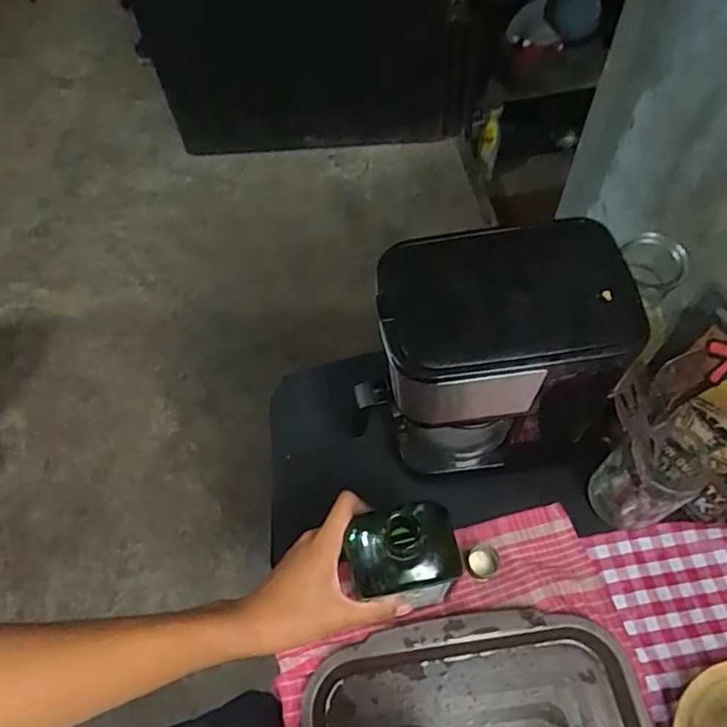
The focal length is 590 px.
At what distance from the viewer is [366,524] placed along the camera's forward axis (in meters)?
0.472

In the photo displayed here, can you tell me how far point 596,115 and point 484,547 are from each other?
0.622 m

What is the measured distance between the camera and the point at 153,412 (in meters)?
1.532

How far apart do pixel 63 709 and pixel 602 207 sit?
84.0 cm

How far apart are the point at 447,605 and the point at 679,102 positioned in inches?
23.37

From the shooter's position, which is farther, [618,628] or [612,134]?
[612,134]

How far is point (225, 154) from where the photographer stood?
7.018ft

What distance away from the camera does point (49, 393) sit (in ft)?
5.120

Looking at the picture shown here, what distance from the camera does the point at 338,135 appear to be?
2083 millimetres

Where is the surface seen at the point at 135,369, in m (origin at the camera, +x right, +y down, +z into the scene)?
(-0.627, 0.017, 1.619)

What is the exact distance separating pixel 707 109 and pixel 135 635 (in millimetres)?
689

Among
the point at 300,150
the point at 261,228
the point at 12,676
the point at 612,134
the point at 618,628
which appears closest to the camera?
the point at 12,676

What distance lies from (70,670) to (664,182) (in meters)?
0.746

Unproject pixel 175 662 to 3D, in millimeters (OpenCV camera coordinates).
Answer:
(-125, 199, 391)

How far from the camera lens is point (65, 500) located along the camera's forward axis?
1416 millimetres

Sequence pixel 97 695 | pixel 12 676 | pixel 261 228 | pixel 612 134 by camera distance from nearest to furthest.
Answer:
pixel 12 676 < pixel 97 695 < pixel 612 134 < pixel 261 228

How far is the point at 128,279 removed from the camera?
175.9 cm

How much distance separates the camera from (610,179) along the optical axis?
0.815 meters

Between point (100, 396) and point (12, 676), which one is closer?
point (12, 676)

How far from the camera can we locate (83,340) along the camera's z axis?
5.431 ft

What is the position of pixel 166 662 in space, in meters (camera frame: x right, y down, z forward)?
(-0.129, 0.196, 0.385)

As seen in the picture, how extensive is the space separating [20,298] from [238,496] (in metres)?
0.962

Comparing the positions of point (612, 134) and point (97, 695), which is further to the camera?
point (612, 134)
